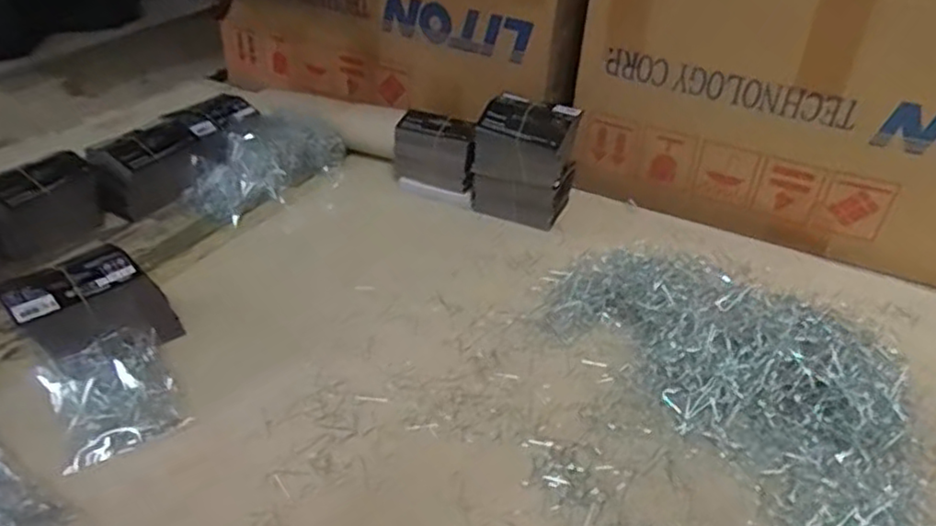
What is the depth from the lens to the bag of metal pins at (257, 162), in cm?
85.1
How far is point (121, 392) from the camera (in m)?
0.530
